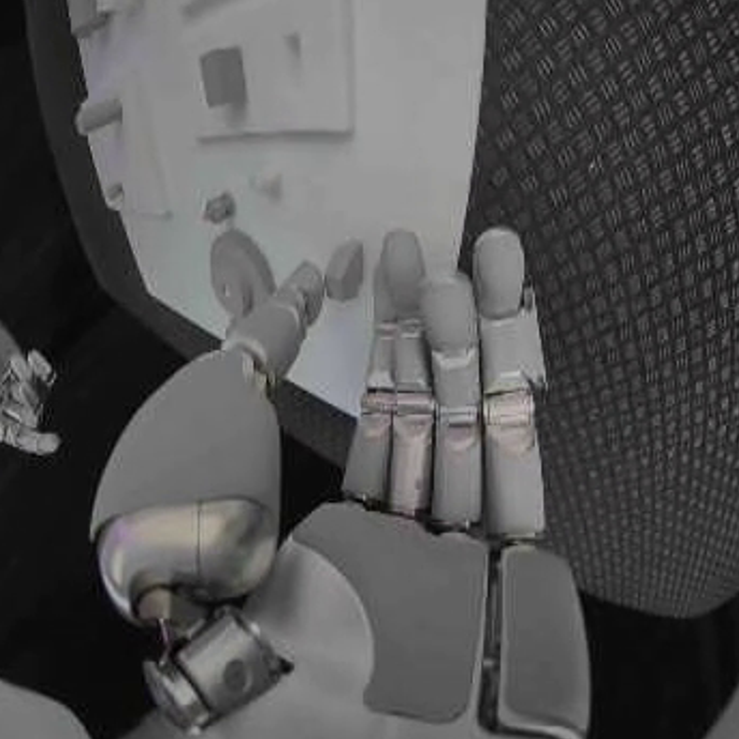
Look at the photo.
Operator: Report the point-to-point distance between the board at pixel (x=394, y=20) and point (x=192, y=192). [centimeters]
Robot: approx. 17.9 centimeters
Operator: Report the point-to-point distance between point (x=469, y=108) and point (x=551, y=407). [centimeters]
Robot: approx. 13.3 centimeters
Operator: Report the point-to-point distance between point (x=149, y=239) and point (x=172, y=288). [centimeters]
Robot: approx. 5.9 centimeters
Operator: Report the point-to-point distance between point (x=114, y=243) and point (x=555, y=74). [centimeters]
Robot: approx. 57.5 centimeters
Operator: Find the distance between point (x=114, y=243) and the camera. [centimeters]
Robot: approx. 35.6 centimeters
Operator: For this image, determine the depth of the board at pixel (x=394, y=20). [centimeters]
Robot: approx. 8.4 centimeters
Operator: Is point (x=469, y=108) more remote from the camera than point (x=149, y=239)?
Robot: no
